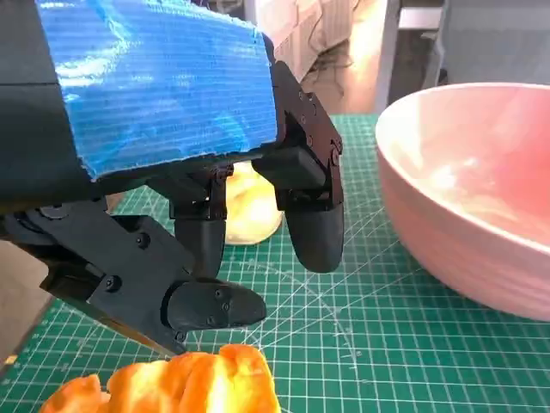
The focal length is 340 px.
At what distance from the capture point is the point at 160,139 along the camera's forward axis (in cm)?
6.2

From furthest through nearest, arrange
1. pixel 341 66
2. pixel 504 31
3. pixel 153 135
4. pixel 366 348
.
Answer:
1. pixel 341 66
2. pixel 504 31
3. pixel 366 348
4. pixel 153 135

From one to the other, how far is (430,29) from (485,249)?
1.21 meters

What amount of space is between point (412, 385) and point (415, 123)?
186 mm

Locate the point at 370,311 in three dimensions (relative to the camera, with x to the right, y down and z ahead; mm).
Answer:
(64, 68, 222)

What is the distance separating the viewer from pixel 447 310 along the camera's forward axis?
0.22 meters

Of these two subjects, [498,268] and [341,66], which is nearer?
[498,268]

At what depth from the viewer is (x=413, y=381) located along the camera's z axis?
18.7cm

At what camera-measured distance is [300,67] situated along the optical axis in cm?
224.7

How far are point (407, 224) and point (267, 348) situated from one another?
112 mm

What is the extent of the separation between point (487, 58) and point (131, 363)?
114.9cm

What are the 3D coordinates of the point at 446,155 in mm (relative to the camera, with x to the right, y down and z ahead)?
(145, -45, 282)

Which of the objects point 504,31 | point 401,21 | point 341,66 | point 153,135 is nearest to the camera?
point 153,135

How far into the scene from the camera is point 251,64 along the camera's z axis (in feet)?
0.25

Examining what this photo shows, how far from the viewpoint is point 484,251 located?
0.494ft

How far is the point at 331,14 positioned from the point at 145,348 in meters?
3.12

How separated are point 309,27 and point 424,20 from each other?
1386 millimetres

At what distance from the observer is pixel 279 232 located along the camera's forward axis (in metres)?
0.28

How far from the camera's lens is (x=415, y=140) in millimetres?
267

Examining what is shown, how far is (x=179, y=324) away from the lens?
0.09 meters

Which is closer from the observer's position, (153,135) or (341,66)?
(153,135)

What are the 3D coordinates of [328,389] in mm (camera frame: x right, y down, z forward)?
(31, 100, 186)

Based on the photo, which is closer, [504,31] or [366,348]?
[366,348]
